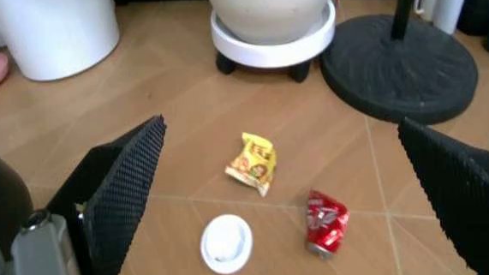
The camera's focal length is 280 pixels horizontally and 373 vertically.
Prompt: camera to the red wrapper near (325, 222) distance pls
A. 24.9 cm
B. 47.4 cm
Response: B

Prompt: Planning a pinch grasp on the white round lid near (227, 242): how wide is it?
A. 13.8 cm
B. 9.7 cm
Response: B

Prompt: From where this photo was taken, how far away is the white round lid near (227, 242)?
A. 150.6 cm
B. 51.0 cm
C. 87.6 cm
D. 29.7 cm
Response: B

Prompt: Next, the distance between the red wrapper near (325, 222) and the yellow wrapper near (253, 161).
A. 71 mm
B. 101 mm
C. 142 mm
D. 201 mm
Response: D

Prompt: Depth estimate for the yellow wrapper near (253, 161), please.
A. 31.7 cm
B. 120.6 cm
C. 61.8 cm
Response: C

